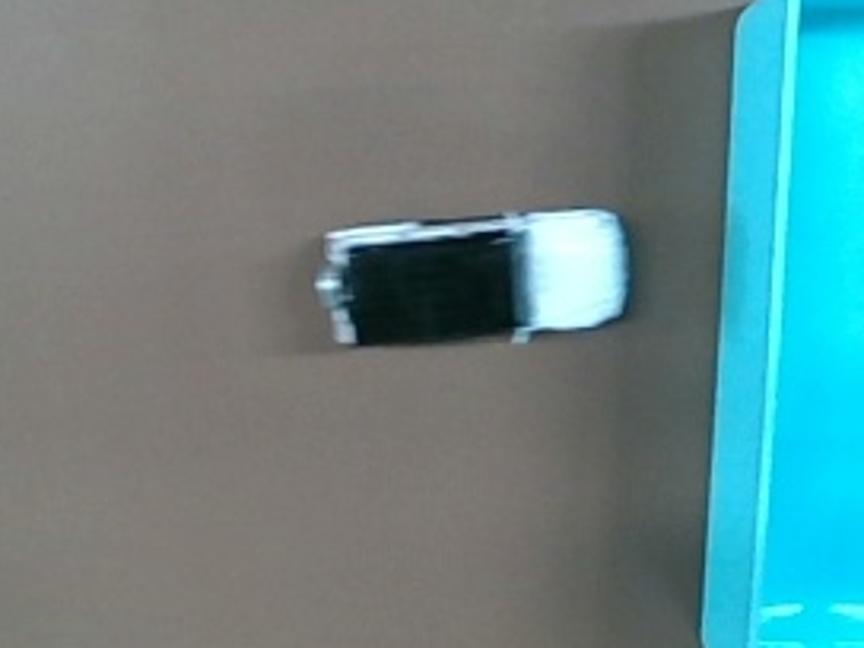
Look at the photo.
In the real world, the longest dimension of the car is about 13.4 cm.
The real width of the car is roughly 5.0 cm.
